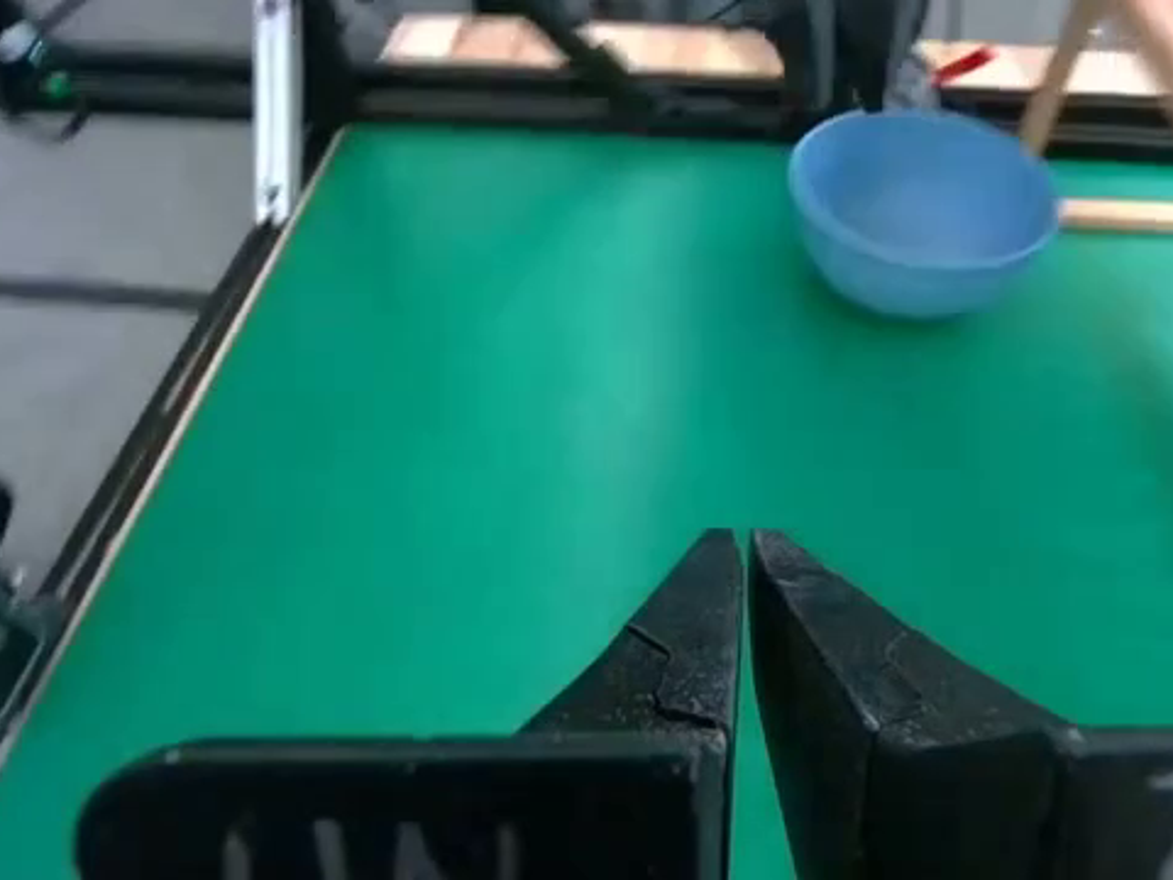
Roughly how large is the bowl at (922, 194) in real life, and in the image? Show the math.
Actual size: about 14.4 cm
Opposite edges: (800, 215), (1056, 215)
Size in the image = 1056 - 800 = 256 px
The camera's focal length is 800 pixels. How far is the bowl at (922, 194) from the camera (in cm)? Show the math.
Distance = focal length * actual size / size in the image = 800 * 14.4 / 256 = 45.0 cm
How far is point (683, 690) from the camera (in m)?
0.064
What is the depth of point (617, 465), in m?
0.396
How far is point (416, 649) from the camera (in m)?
0.332
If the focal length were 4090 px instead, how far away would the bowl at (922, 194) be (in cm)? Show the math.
Distance = focal length * actual size / size in the image = 4090 * 14.4 / 256 = 230.1 cm
